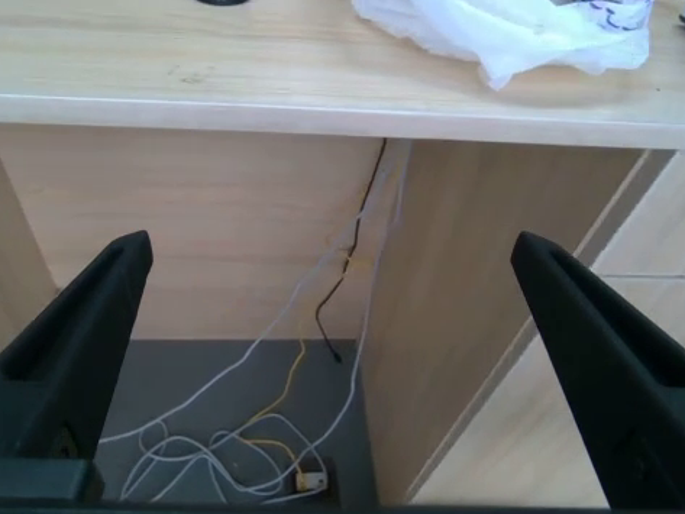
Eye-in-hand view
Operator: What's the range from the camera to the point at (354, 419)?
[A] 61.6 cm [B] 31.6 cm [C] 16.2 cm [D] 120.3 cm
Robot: D
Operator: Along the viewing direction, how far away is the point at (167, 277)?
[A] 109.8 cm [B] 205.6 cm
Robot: A
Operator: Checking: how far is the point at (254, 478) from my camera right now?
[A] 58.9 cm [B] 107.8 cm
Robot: B
